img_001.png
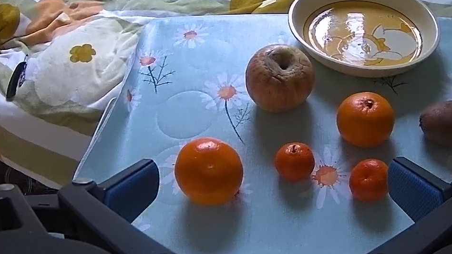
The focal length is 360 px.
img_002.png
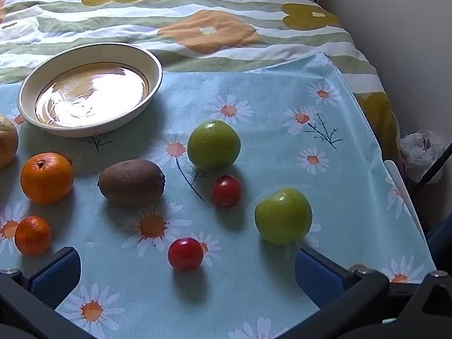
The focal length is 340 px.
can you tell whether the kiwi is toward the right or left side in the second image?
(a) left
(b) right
a
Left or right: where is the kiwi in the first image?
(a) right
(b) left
a
